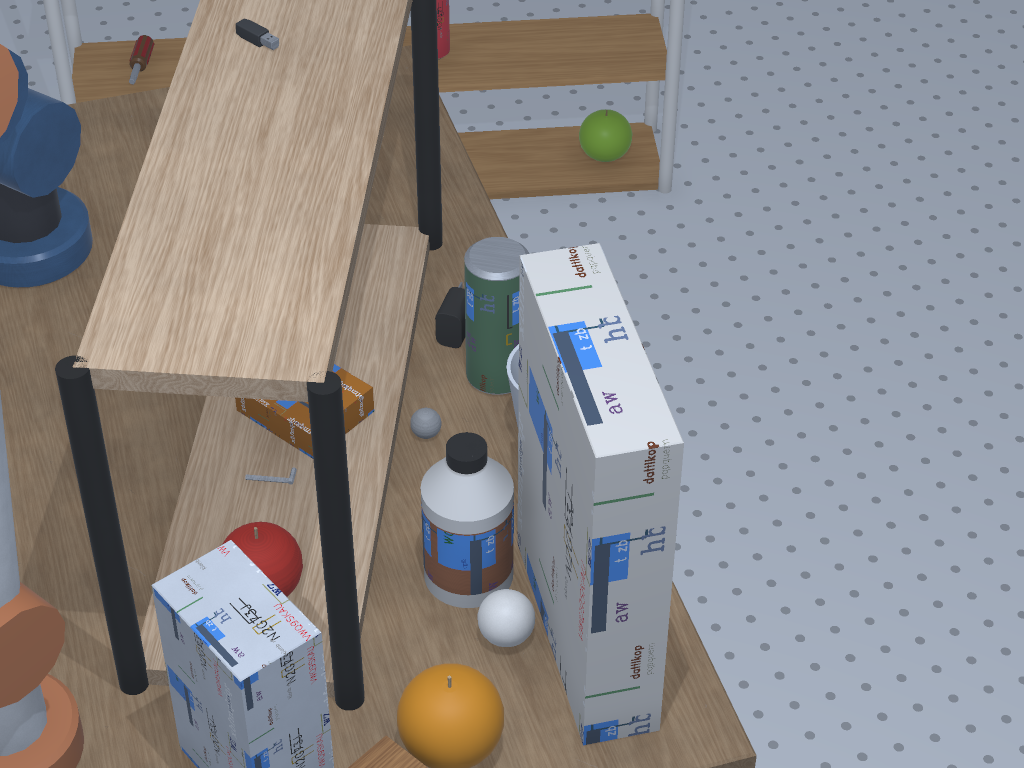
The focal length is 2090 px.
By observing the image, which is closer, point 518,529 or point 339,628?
point 339,628

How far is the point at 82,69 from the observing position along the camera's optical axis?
299.6 cm

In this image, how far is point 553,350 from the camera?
1.359 meters

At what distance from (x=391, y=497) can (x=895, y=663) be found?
3.360 feet

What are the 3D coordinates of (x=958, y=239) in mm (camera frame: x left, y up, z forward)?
(-654, 212, 3059)

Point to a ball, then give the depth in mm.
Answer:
(425, 423), 1691 mm

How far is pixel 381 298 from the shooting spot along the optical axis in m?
1.807

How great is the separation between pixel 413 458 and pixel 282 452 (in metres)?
0.106

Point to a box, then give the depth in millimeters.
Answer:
[595, 490], 1304 millimeters

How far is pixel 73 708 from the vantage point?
4.813ft

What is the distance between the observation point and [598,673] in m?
1.432

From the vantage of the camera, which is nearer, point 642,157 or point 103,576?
point 103,576

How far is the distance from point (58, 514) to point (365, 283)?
13.62 inches

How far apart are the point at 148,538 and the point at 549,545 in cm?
34.0

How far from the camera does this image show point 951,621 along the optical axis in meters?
2.535

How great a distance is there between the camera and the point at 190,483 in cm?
164.7

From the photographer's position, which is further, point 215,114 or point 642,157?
point 642,157

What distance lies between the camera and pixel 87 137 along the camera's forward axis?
2001mm

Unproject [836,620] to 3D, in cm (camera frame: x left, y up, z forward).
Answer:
(-39.4, -28.7, 253.6)
